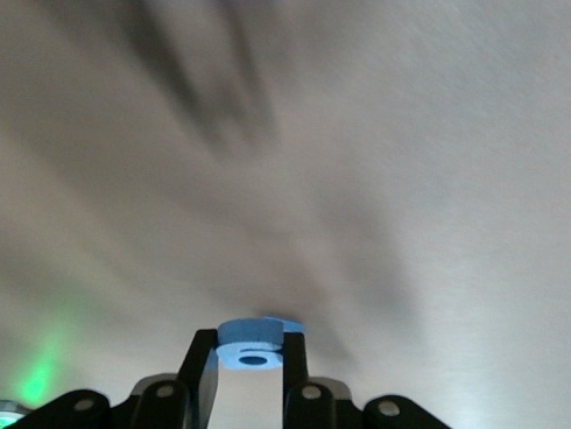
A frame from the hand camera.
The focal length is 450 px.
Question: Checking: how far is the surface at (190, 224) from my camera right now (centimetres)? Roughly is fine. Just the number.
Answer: 25

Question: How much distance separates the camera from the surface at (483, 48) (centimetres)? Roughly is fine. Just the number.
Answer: 15

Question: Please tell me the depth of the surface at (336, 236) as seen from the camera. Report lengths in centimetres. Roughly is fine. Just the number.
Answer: 25

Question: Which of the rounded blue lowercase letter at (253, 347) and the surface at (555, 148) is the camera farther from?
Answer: surface at (555, 148)

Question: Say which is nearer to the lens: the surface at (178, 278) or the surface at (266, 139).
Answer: surface at (266, 139)

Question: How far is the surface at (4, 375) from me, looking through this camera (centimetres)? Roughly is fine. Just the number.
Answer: 55

